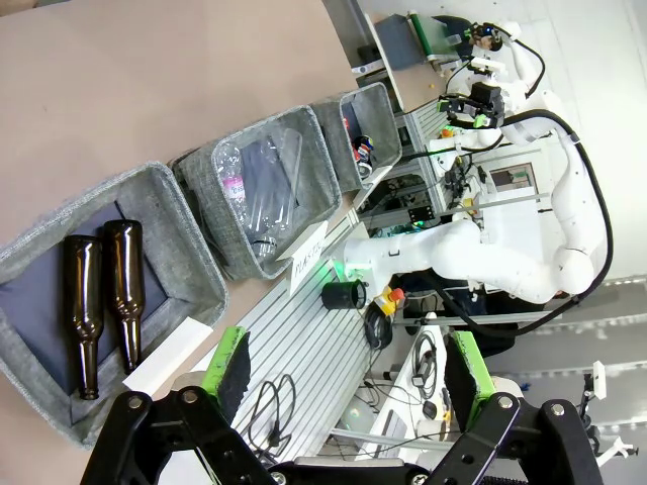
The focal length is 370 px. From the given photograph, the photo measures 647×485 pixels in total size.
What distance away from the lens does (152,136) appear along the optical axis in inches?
19.71

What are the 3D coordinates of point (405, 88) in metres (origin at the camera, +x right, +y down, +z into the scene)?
(0.467, -0.904, 1.911)

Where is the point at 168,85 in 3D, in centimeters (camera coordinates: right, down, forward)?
(-25.5, -26.8, 52.6)

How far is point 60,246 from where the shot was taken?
0.37m

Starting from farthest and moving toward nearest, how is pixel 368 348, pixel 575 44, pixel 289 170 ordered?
pixel 575 44
pixel 368 348
pixel 289 170

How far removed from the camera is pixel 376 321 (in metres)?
1.19

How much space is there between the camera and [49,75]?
359 millimetres

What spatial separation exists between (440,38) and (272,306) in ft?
7.17

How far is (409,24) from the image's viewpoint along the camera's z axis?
5.940 ft

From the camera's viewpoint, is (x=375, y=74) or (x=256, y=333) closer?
(x=256, y=333)

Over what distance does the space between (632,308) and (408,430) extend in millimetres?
3279

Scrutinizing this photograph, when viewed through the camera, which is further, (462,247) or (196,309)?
(462,247)

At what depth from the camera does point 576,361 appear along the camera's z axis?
256.6cm

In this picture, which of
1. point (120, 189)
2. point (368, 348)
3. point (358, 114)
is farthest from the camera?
point (368, 348)

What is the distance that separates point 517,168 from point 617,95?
138.6 cm

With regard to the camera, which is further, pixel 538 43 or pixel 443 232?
pixel 538 43

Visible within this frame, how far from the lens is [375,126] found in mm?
1009

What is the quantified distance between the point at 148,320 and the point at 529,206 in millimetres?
2444

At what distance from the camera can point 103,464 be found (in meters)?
0.07

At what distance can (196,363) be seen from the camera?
539mm

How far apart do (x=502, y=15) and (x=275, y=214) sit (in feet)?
11.51

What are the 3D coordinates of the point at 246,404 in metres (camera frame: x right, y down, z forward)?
(-0.170, 0.345, 0.746)

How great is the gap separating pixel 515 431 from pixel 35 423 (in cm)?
49.3
